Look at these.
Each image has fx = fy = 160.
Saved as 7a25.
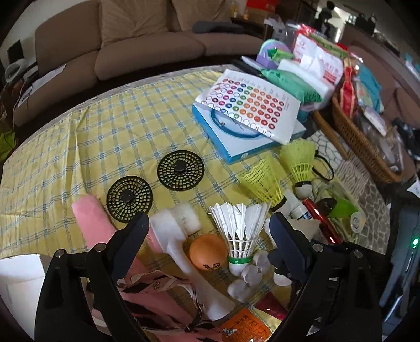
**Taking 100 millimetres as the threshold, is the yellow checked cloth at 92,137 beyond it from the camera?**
yes

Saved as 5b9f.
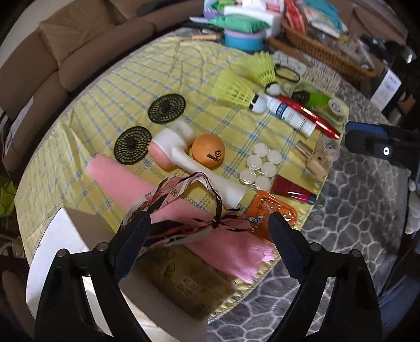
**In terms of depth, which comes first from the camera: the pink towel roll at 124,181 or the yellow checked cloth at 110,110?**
The closer one is the pink towel roll.

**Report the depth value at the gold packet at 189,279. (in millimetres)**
It's about 126 millimetres away.

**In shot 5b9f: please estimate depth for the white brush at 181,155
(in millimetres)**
It's roughly 178 millimetres from the lens.

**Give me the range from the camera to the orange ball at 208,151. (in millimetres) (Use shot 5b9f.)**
Roughly 172 millimetres.

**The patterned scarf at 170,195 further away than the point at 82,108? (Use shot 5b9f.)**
no

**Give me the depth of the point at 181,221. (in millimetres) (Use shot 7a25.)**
That's 149 millimetres.

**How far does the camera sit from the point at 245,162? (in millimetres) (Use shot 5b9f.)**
197 millimetres.

